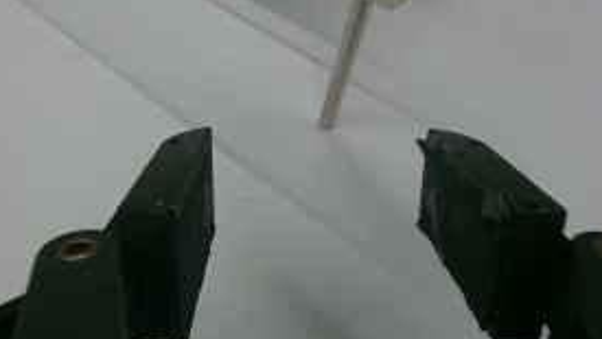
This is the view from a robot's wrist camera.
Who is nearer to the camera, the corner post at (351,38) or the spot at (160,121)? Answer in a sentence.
Out of the corner post at (351,38) and the spot at (160,121), closest to the camera is the corner post at (351,38).
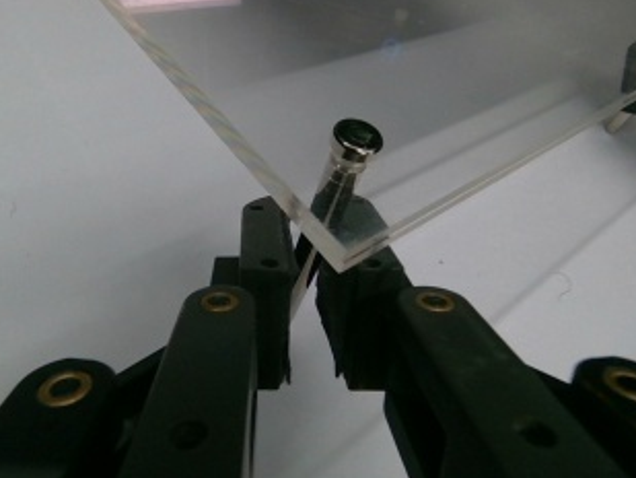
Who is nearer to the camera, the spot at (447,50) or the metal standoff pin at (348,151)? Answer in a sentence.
Out of the spot at (447,50) and the metal standoff pin at (348,151), closest to the camera is the metal standoff pin at (348,151).
